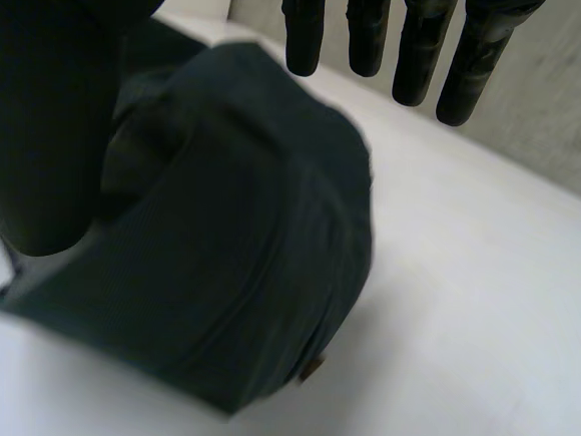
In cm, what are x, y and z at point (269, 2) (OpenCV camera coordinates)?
(-4.6, -48.2, 87.2)

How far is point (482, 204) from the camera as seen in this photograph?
0.55 meters

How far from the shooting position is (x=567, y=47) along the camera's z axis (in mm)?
571

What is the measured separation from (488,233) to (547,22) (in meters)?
0.34

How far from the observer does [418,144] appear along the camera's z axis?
644 mm

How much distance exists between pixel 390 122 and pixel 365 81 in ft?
0.47

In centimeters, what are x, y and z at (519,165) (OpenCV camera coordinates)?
(38.0, -8.7, 65.1)

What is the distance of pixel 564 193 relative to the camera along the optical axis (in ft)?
2.00

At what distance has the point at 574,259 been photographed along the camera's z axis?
494mm

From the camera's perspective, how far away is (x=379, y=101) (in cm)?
73.9

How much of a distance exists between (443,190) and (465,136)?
195mm

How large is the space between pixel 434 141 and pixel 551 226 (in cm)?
22.0

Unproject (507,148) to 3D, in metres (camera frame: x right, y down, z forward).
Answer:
(0.363, -0.116, 0.657)

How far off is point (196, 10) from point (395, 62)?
1.537 ft

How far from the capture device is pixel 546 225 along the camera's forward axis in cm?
53.6

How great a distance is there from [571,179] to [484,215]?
0.21m

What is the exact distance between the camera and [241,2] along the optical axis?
920 millimetres

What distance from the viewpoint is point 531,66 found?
0.60 metres
